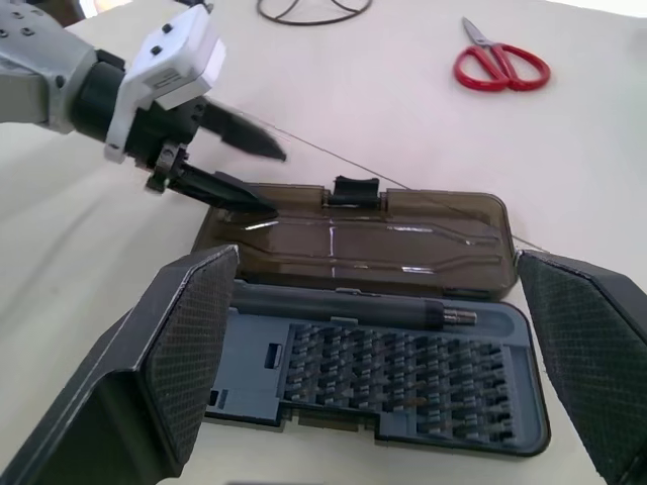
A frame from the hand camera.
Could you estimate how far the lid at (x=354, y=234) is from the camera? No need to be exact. ~0.28 m
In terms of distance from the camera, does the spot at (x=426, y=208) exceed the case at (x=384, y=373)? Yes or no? yes
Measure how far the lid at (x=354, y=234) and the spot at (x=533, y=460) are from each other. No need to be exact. ~0.16 m
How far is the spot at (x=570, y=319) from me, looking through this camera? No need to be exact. ~0.08 m
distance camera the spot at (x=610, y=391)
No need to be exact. ~0.07 m
